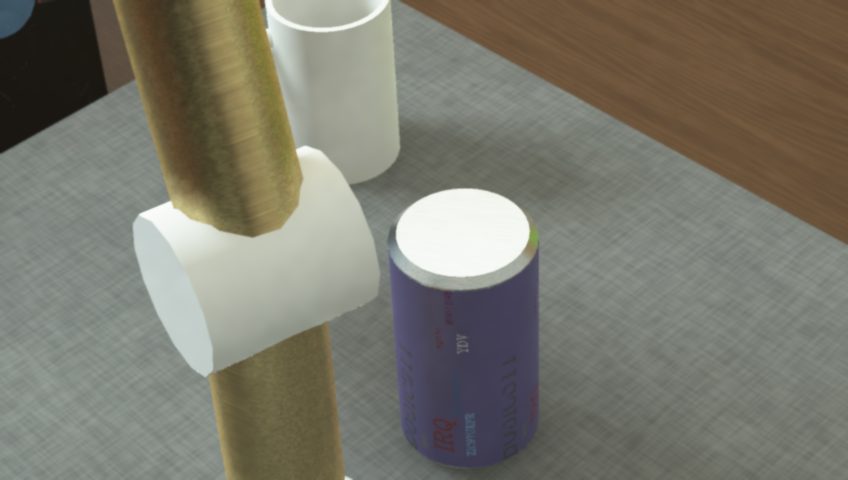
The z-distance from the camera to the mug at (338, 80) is 37.8 inches.
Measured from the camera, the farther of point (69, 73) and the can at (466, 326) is point (69, 73).
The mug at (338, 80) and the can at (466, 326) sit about 8.9 inches from each other.
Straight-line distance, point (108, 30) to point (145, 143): 51.4 inches.
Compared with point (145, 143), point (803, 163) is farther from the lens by 46.8 inches.
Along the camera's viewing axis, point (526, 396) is 32.7 inches out.
